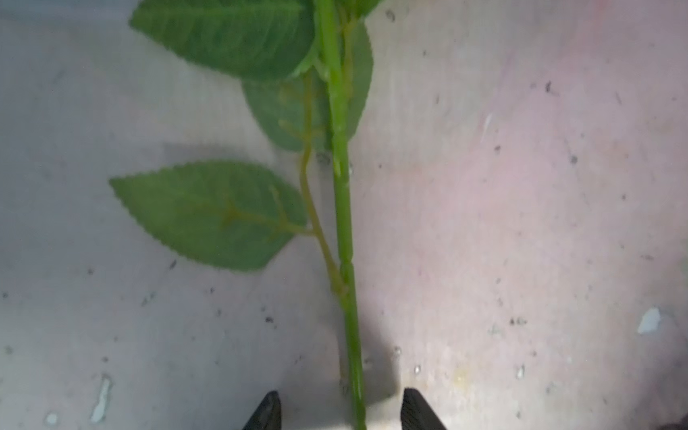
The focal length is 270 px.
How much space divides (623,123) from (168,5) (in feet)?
0.53

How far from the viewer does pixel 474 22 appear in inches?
3.95

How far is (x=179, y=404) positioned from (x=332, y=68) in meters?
0.12

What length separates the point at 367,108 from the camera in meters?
0.10

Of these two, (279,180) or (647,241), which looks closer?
(279,180)

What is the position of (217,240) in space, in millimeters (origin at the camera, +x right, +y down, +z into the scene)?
(-42, 8, 88)

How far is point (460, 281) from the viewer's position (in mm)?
101

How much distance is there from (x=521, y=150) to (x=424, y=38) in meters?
0.05

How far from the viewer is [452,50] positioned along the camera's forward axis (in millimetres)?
99

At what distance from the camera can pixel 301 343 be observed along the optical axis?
9.3 cm

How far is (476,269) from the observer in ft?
0.33

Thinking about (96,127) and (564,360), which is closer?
(96,127)

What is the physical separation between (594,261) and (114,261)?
6.93 inches

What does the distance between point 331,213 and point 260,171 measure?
0.03 m

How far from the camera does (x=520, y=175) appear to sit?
0.10m

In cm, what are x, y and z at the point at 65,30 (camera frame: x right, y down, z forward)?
(-8.2, -5.0, 8.5)

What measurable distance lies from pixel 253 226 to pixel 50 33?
0.08 metres

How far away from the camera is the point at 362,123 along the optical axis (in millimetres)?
96

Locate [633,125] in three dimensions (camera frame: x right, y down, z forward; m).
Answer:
(0.110, -0.031, 0.109)

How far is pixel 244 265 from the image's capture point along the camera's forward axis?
9.0 centimetres
